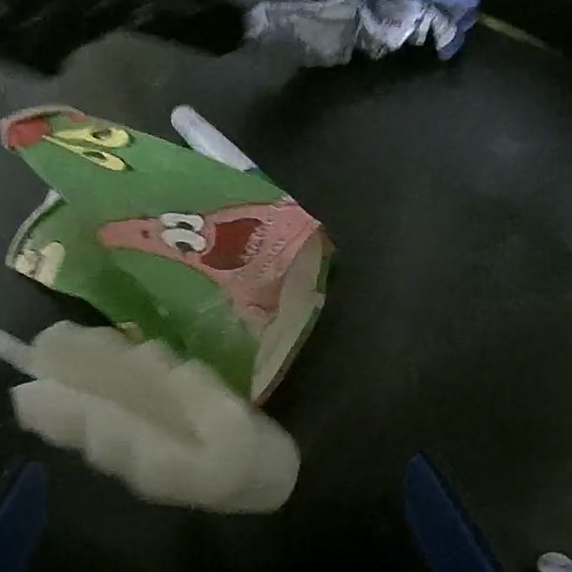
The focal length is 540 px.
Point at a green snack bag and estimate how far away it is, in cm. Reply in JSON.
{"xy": [196, 256], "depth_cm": 15.8}
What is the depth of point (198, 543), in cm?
16.5
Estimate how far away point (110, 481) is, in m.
0.179
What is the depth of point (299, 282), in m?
0.153
